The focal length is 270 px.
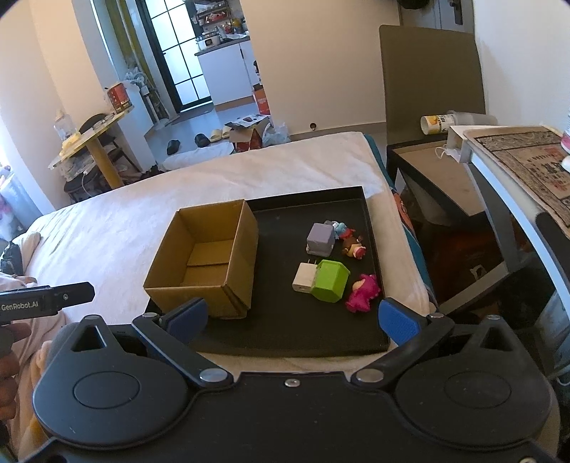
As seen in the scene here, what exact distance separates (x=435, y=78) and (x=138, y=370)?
928mm

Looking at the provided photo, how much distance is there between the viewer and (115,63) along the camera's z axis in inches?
86.41

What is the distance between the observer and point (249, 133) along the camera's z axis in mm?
1587

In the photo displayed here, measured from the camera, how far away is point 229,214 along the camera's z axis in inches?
19.29

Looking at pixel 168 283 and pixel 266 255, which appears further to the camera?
pixel 266 255

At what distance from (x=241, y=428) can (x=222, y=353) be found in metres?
0.363

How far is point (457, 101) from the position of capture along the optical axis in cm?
66.3

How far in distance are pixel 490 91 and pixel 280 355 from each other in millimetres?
971

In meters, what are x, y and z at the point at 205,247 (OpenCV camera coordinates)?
(-0.181, 0.020, 0.525)

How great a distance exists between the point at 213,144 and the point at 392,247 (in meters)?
1.886

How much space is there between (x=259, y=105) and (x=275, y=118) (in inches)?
25.90

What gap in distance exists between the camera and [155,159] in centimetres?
199.5

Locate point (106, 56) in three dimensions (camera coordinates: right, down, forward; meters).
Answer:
(-1.396, -1.350, 1.243)

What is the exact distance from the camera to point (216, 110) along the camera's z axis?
8.593 ft

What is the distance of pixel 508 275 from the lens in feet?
1.589

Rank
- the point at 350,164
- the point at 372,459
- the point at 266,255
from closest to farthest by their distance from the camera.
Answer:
the point at 372,459
the point at 266,255
the point at 350,164

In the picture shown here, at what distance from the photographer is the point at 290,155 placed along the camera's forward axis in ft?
2.364

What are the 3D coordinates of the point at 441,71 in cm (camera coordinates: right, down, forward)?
(46.9, -52.7, 61.9)

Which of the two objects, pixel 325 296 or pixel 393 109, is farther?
pixel 393 109

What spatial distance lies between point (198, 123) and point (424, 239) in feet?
8.676

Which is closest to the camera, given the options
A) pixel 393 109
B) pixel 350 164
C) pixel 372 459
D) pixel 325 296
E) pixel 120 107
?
pixel 372 459

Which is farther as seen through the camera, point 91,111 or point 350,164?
point 91,111

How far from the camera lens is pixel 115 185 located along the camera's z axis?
45.15 inches
